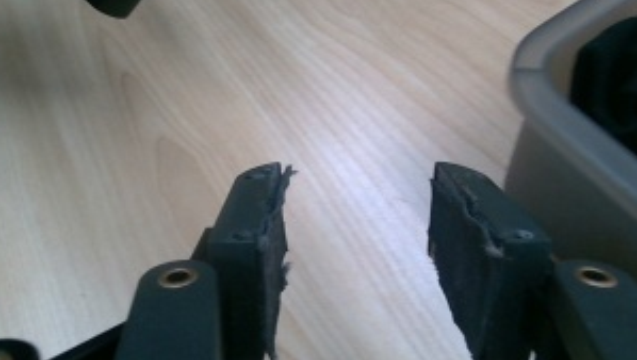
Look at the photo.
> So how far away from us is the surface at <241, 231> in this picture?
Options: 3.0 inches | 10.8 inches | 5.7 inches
3.0 inches
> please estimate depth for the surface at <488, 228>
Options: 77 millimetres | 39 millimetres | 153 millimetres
77 millimetres
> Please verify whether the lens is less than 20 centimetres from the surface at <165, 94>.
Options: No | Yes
No
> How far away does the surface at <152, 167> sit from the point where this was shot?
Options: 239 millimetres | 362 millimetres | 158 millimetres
239 millimetres
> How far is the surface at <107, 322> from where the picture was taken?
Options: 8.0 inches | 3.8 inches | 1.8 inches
8.0 inches
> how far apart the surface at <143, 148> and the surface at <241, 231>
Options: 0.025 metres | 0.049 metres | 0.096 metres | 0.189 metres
0.189 metres
